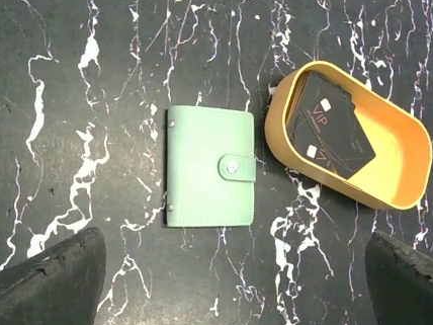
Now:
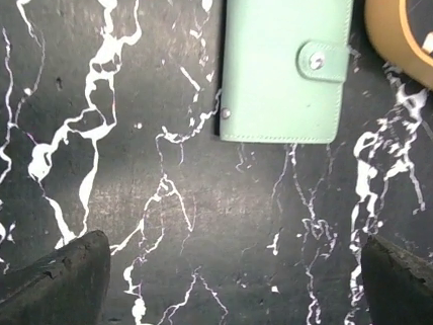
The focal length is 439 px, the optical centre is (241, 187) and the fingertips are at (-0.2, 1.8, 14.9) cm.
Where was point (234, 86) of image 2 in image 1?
[175, 188]
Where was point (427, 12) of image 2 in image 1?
[306, 132]
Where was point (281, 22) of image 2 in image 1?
[205, 144]
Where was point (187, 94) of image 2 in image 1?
[142, 196]
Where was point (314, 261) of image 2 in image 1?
[249, 321]
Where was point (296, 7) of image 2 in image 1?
[215, 134]
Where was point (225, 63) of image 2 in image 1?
[168, 173]
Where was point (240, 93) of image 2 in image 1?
[180, 192]
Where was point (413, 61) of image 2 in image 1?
[302, 164]
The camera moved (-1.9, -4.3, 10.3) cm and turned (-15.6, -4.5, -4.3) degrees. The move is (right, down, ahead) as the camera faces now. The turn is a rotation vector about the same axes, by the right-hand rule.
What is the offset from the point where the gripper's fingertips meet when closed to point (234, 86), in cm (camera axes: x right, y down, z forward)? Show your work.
In image 1: (175, 188)
Lens distortion: small
Without the rotation = (175, 188) rotated by (15.6, 4.5, 4.3) degrees = (213, 62)
Disparity in y = 62 - 86 = -24 px
Pixels from centre = 62 - 187 = -125 px
Depth = (focal length * move down - pixels from centre * move ahead) / disparity = (439 * (-4.3) - (-125) * 10.3) / (-24) = (-1887.7 - (-1287.5)) / (-24) = -600.2 / (-24) = 25.0 cm
Right of the camera = (x - centre x) * depth / focal length = (234 - 241) * 25.0 / 439 = -0.4 cm
Down from the camera = (y - centre y) * depth / focal length = (86 - 187) * 25.0 / 439 = -5.8 cm
From the fingertips = (right, down, depth) - fingertips = (-0.4, -5.8, 25.0) - (-0.2, 1.8, 14.9) = (-0.2, -7.6, 10.1) cm
Between the fingers? no
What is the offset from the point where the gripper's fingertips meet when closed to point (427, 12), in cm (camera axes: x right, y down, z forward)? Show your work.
In image 1: (306, 132)
Lens distortion: small
Without the rotation = (306, 132) rotated by (15.6, 4.5, 4.3) degrees = (357, 8)
Disparity in x = 357 - 427 = -70 px
Pixels from centre = 357 - 241 = 116 px
Depth = (focal length * move right - pixels from centre * move ahead) / disparity = (439 * (-1.9) - 116 * 10.3) / (-70) = (-834.1 - 1194.8) / (-70) = -2028.9 / (-70) = 29.0 cm
Right of the camera ≈ 12.4 cm
Down from the camera ≈ -11.6 cm
From the fingertips = (right, down, depth) - fingertips = (12.4, -11.6, 29.0) - (-0.2, 1.8, 14.9) = (12.6, -13.4, 14.1) cm
Between the fingers? no
